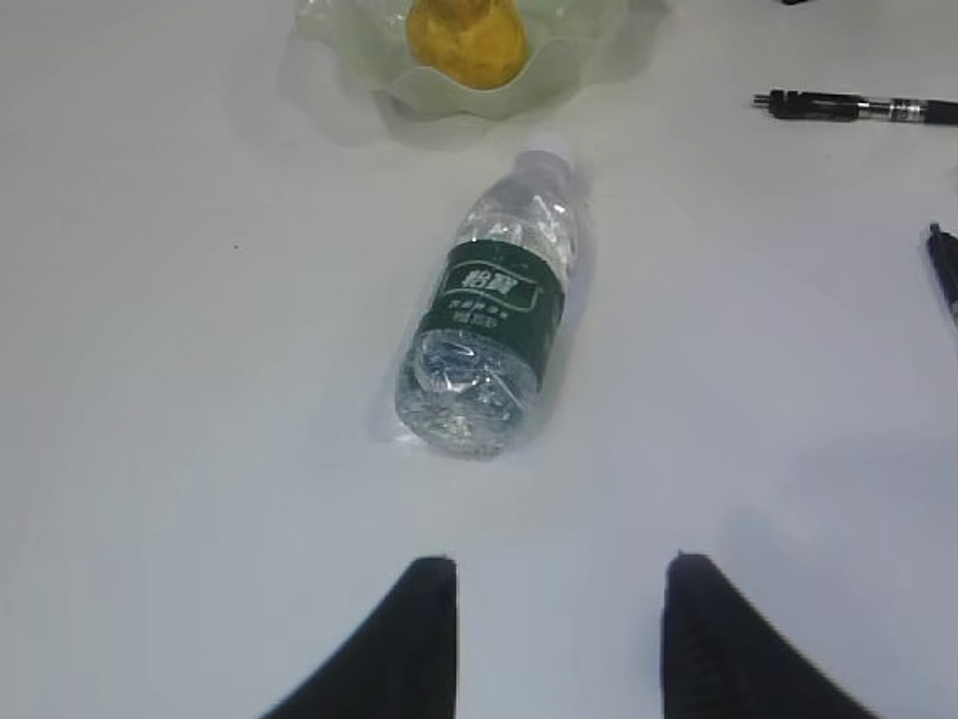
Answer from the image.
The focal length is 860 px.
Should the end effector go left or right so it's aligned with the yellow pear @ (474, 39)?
Going by the photo, left.
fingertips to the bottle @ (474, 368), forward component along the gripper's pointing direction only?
24.0 cm or so.
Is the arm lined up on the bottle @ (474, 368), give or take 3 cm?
No.
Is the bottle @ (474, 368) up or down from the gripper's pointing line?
In the end effector's frame, the vertical direction toward the bottle @ (474, 368) is down.
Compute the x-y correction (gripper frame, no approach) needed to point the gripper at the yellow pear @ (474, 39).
The gripper should go 4.4 cm to the left and 8.3 cm up.
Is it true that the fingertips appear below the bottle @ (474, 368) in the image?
Yes.
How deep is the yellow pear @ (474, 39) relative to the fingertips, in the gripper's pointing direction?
The yellow pear @ (474, 39) is 43.6 cm ahead.
